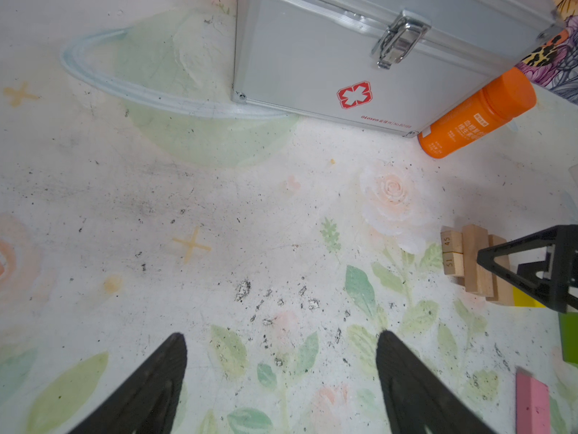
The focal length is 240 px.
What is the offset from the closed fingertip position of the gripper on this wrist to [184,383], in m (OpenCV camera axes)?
(-0.078, 0.072, 0.094)

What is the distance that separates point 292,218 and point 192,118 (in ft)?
0.46

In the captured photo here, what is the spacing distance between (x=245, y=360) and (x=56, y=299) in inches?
5.81

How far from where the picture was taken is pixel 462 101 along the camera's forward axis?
27.7cm

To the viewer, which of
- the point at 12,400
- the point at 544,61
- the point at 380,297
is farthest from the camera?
the point at 544,61

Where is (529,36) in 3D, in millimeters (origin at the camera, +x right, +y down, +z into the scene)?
(203, -142, 206)

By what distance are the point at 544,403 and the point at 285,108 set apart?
42.5 cm

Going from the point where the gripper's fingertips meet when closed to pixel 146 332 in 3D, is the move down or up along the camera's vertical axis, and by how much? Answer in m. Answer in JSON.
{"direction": "down", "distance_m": 0.036}

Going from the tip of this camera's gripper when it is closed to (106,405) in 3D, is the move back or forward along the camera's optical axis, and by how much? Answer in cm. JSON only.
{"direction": "back", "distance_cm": 3.3}

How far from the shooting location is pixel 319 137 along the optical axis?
0.29 m

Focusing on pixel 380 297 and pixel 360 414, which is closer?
pixel 360 414

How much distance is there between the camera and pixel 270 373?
212 mm

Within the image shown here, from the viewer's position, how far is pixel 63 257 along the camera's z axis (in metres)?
0.18

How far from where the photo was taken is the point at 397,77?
9.42 inches

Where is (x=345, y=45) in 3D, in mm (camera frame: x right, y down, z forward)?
(48, -137, 205)

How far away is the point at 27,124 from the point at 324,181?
272 mm

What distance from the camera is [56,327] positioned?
0.565 ft

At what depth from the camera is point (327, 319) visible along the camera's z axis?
240 mm

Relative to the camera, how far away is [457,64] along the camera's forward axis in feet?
0.75

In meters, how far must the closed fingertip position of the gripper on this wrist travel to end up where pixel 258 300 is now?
0.13

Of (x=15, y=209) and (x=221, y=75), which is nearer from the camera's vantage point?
(x=15, y=209)

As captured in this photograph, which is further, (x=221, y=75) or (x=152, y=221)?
(x=221, y=75)

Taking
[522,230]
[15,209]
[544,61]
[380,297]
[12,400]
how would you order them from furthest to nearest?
[544,61]
[522,230]
[380,297]
[15,209]
[12,400]

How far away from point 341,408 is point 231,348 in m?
0.11

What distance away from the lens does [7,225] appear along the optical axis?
175mm

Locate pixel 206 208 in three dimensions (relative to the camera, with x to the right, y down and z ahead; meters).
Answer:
(-0.078, -0.008, 0.227)

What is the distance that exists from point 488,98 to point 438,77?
0.07 m
